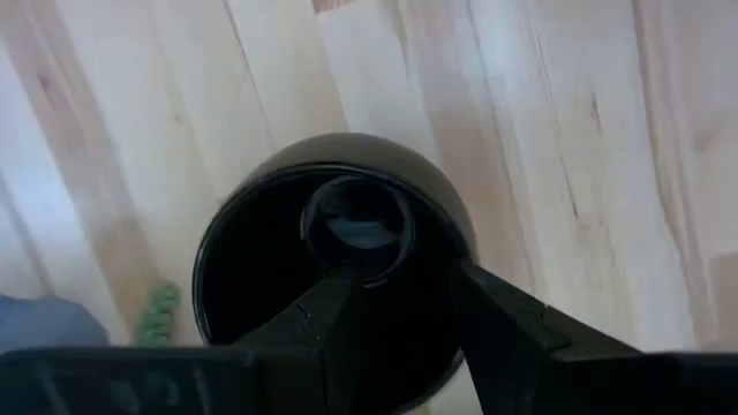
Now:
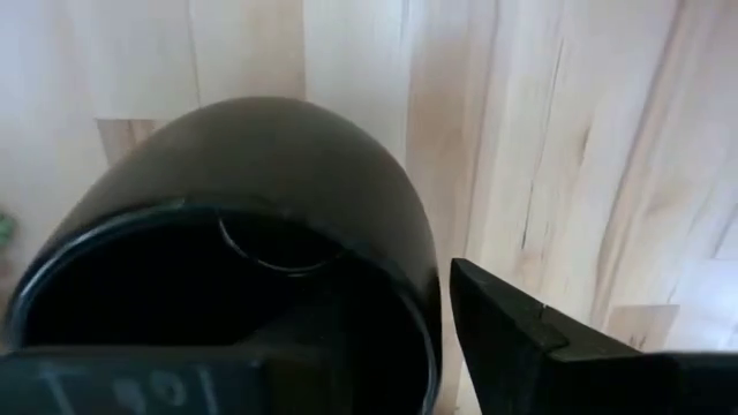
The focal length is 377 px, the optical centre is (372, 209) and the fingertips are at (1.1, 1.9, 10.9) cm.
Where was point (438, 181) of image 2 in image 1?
[474, 176]
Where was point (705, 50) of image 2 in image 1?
out of view
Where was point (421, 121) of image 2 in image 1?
[444, 131]
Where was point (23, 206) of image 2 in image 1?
[177, 273]
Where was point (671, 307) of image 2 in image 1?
out of view
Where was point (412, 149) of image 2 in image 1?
[443, 154]
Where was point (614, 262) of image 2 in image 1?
[683, 207]
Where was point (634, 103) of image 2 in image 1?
[629, 60]
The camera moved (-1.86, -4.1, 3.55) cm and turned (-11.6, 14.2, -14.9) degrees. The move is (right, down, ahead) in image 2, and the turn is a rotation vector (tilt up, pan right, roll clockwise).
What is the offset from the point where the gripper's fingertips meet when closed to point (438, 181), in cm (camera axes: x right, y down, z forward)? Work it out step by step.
Match in image 1: (474, 176)
Lens distortion: small
Without the rotation = (474, 176) rotated by (11.6, -14.2, 14.9) degrees = (395, 116)
Parallax in y = 116 − 181 = -65 px
Pixels from centre = 116 − 209 = -93 px
Depth = (focal length × move down − pixels from centre × move ahead) ÷ parallax = (377 × (-4.1) − (-93) × 3.55) ÷ (-65) = (-1545.7 − (-330.15)) ÷ (-65) = -1215.55 ÷ (-65) = 18.7 cm
Right of the camera = (x − centre x) × depth ÷ focal length = (438 − 372) × 18.7 ÷ 377 = 3.3 cm
Down from the camera = (y − centre y) × depth ÷ focal length = (181 − 209) × 18.7 ÷ 377 = -1.4 cm
From the fingertips = (right, down, depth) − fingertips = (3.3, -1.4, 18.7) − (1.1, 1.9, 10.9) = (2.2, -3.3, 7.8) cm
Would the fingertips close on that exact spot? no
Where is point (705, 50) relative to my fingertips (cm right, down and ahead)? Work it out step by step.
Match in image 1: out of view, so can't triangulate
Depth ≈ 17.7 cm
Right of the camera ≈ 15.8 cm
Down from the camera ≈ -7.6 cm
From the fingertips = (right, down, depth) − fingertips = (15.8, -7.6, 17.7) − (1.1, 1.9, 10.9) = (14.7, -9.5, 6.8) cm
Would the fingertips close on that exact spot? no
